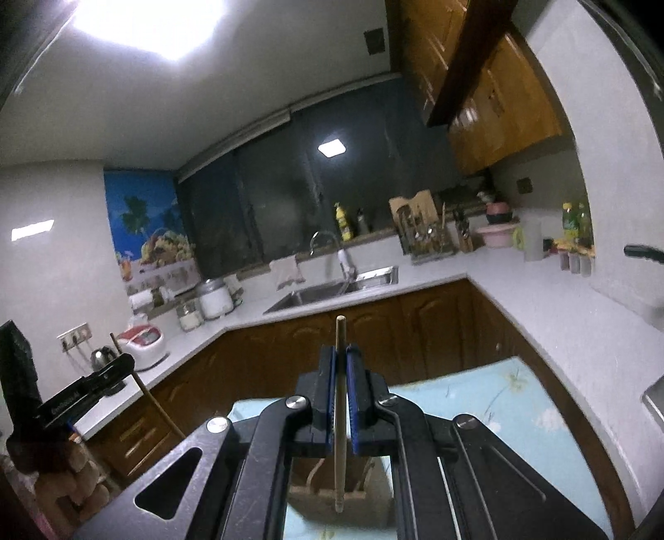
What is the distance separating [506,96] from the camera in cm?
56.7

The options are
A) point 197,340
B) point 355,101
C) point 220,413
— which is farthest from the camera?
point 355,101

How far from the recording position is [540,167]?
34.74 inches

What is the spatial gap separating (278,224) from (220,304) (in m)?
0.791

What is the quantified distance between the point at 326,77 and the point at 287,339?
186.2cm

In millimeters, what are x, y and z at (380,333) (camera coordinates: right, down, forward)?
(220, 254, 1296)

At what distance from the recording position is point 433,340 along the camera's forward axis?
1.239 meters

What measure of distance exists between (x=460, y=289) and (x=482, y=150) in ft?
2.364

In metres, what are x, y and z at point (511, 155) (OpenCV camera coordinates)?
(0.718, -0.533, 0.775)

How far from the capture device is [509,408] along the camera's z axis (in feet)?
1.194

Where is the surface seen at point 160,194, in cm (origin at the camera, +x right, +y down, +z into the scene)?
(-166.7, -85.1, 187.5)

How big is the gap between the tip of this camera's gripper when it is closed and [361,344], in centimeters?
124.6

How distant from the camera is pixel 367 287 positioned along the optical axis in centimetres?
140.8

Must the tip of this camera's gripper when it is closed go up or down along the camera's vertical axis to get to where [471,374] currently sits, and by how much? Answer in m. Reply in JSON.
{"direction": "down", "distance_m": 0.172}

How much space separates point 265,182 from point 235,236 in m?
0.548

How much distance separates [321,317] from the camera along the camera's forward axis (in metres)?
1.345

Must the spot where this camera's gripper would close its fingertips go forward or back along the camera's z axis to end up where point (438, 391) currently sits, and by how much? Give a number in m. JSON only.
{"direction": "forward", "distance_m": 0.372}

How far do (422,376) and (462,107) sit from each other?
148.7 centimetres

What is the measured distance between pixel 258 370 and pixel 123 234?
58.97 inches

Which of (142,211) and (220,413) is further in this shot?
(142,211)

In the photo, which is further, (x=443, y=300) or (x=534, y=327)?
(x=443, y=300)

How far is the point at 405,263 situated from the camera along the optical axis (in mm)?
1673

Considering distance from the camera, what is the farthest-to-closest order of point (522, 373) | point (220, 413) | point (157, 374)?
point (220, 413), point (157, 374), point (522, 373)

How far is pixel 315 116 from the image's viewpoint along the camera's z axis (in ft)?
5.728

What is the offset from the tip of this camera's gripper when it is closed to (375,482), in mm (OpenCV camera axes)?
(43, 195, 102)

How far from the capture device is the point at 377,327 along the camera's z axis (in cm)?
129.1

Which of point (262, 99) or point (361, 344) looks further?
point (262, 99)
